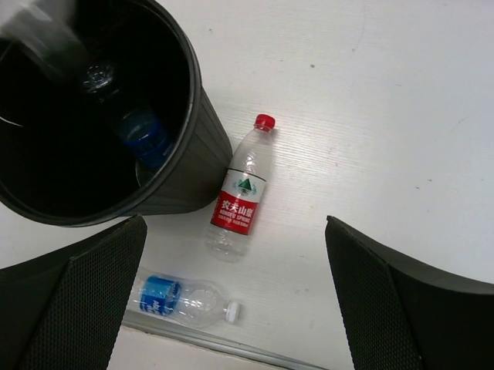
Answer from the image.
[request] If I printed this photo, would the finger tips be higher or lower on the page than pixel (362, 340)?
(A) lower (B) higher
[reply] (B)
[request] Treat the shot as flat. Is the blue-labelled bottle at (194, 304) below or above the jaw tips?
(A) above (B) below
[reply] (B)
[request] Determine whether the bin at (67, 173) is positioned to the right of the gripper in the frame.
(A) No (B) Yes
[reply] (A)
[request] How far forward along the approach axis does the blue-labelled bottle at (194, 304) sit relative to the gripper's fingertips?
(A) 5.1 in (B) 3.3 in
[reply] (B)
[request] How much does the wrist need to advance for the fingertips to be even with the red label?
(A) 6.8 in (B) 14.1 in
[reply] (A)
